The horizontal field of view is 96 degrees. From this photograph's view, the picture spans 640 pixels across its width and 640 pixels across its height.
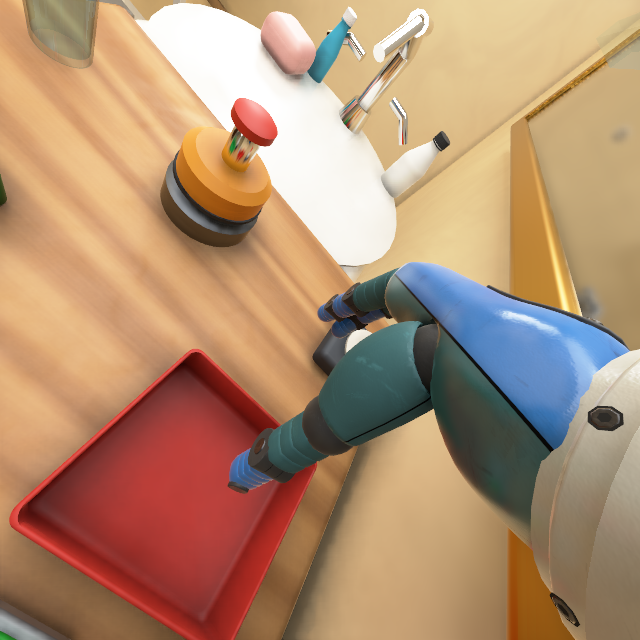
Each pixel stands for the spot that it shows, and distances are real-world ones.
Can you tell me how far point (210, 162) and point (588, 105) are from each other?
81.8 cm

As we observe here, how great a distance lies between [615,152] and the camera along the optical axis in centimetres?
37.0

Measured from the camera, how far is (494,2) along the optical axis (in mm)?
1423

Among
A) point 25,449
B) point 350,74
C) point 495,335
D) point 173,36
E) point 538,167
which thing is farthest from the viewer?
point 350,74

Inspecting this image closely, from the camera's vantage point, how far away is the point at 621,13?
4.207 feet

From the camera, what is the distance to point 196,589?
206 millimetres

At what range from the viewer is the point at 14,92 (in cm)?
24.6

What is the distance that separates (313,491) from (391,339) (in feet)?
0.88

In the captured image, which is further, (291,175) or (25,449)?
(291,175)

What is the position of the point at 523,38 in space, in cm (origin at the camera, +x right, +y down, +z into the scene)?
(103.9, -143.7, 145.0)

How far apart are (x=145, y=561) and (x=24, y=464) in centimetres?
10.1

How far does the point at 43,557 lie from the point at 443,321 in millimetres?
262

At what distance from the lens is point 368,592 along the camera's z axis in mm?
228

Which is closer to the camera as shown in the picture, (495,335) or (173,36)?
(495,335)

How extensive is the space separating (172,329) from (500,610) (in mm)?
307

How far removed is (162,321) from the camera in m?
0.26

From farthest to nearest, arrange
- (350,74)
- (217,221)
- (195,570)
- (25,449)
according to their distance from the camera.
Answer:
(350,74), (217,221), (195,570), (25,449)

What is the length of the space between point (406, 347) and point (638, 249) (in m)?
0.28

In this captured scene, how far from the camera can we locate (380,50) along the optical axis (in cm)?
44.1

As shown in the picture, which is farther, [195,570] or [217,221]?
[217,221]

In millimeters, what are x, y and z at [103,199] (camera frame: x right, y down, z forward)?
(-199, -111, 261)

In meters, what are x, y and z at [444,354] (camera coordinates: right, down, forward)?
(0.031, 0.009, 0.072)

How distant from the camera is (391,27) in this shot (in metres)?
1.64
